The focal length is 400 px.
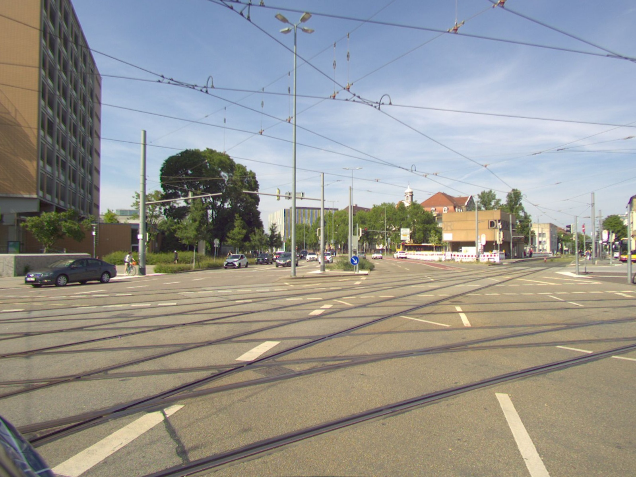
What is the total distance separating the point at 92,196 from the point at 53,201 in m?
27.5

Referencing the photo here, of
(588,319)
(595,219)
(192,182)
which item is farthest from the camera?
(192,182)

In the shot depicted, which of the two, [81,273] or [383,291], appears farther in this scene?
[81,273]

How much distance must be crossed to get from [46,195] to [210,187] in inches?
927

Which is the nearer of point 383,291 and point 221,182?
point 383,291

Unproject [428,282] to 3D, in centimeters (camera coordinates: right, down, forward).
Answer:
(512, 199, 1821)

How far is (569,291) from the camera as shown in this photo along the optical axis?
14.2 meters

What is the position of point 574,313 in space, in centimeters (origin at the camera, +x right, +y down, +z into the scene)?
(593, 169, 903)

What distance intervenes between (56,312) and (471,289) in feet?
43.8

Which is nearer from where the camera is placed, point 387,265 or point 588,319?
point 588,319

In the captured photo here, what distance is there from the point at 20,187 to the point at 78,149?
2316 centimetres

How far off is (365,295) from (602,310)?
20.9 feet

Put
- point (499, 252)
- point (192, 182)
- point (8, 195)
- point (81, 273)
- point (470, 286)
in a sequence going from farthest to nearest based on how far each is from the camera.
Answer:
point (192, 182) → point (499, 252) → point (8, 195) → point (81, 273) → point (470, 286)

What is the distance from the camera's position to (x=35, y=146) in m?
46.0

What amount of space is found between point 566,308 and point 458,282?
27.7ft

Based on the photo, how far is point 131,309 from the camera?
10.6 metres

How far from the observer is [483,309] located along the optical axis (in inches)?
387

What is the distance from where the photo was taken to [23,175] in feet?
149

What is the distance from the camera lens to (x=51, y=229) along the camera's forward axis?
4518 centimetres

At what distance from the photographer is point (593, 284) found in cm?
1634

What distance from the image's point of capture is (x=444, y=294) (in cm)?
1317

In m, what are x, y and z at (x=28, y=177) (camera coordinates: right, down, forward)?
(-32.87, -6.73, 45.66)

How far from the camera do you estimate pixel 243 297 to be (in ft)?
41.7
